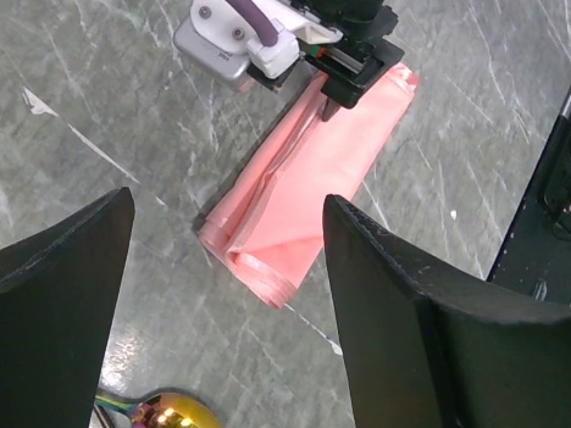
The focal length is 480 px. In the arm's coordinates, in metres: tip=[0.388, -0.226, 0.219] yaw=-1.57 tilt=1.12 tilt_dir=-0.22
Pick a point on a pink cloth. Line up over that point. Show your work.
Pink cloth: pixel (264, 229)
Where the gripper would land: (117, 220)
Error right in the picture: about 0.099 m
Error up in the picture: about -0.004 m
Picture right, in the arm's axes = (cos(yaw), sin(yaw)) = (cos(-1.57), sin(-1.57)) = (0.001, -1.000)
Picture up, in the arm's axes = (-sin(yaw), cos(yaw)) = (1.000, 0.001)
Move = error right * picture right + error up * picture up = 0.099 * (0.001, -1.000) + (-0.004) * (1.000, 0.001) = (-0.004, -0.099) m
New position = tip + move = (0.388, -0.226) + (-0.004, -0.099) = (0.384, -0.325) m
Distance to move = sqrt((-0.004)^2 + (-0.099)^2) = 0.099 m
Lined up before moving (within 0.02 m)? 0.099 >= 0.02, so no
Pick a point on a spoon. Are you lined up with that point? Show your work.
Spoon: pixel (164, 412)
Where the gripper would land: (117, 220)
Error right in the picture: about 0.035 m
Error up in the picture: about -0.123 m
Picture right, in the arm's axes = (cos(yaw), sin(yaw)) = (cos(-1.57), sin(-1.57)) = (0.001, -1.000)
Picture up, in the arm's axes = (-sin(yaw), cos(yaw)) = (1.000, 0.001)
Move = error right * picture right + error up * picture up = 0.035 * (0.001, -1.000) + (-0.123) * (1.000, 0.001) = (-0.123, -0.035) m
New position = tip + move = (0.388, -0.226) + (-0.123, -0.035) = (0.265, -0.261) m
Distance to move = sqrt((-0.123)^2 + (-0.035)^2) = 0.128 m
Lined up (within 0.02 m)? 0.128 >= 0.02, so no
